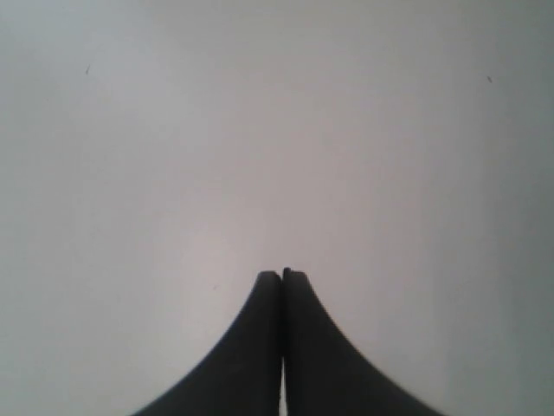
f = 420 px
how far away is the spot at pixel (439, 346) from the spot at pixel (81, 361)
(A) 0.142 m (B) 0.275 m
(B) 0.275 m
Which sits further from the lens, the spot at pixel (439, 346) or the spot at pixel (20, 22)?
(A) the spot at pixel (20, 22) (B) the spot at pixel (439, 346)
(A) the spot at pixel (20, 22)
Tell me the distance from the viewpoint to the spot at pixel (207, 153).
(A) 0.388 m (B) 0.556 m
(A) 0.388 m
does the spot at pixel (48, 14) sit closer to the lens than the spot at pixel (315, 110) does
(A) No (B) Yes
(A) No
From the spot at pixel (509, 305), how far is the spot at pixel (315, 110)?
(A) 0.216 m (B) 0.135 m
(A) 0.216 m
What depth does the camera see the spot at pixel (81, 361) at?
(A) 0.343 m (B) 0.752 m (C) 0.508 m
(A) 0.343 m
